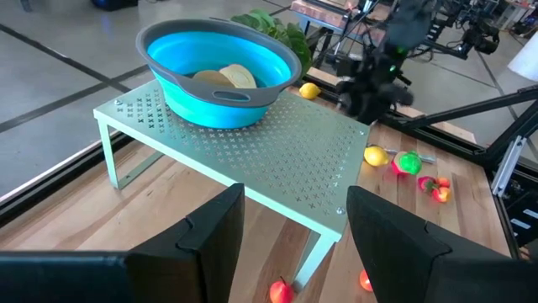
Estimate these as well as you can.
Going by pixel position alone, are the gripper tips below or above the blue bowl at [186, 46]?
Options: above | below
below
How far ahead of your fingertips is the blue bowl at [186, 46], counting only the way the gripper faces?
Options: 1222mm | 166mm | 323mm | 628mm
323mm
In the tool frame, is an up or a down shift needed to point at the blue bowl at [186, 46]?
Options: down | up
up
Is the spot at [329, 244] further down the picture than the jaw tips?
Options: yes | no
yes
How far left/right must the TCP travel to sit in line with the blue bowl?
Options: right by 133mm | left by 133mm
left by 133mm
